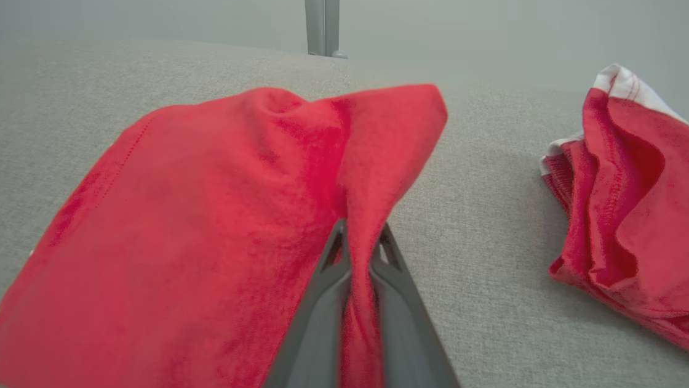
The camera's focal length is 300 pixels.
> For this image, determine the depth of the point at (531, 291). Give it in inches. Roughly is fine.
About 7 in.
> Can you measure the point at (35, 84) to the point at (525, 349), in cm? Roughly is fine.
About 49 cm.
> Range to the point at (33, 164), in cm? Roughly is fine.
About 23 cm.
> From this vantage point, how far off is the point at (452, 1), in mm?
About 587 mm.
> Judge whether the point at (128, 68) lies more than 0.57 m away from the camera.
No.
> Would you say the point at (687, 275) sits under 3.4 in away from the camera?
No.
